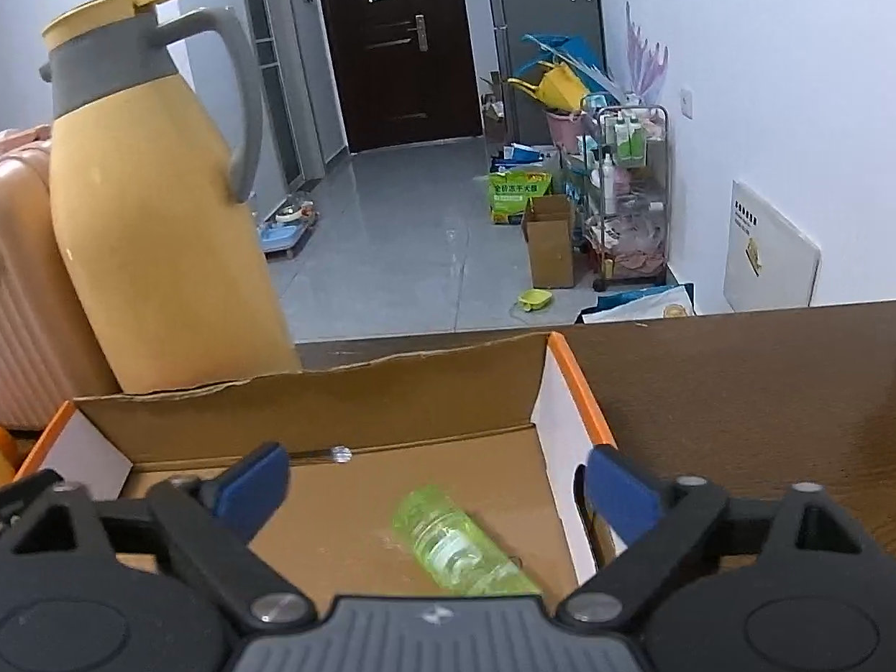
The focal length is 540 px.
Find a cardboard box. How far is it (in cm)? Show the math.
Pixel: (547, 226)
Endpoints: (526, 242), (571, 241)
Size in the image = √((571 − 526)² + (242 − 241)²) = 45 px
True size ≈ 17.2 cm
Depth = focal length × true size ÷ size in the image = 540 × 17.2 ÷ 45 = 206.4 cm
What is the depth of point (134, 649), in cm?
4.3
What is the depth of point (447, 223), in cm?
289.1
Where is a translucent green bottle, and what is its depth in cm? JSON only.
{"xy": [459, 556], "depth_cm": 22.4}
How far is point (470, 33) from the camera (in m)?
3.84
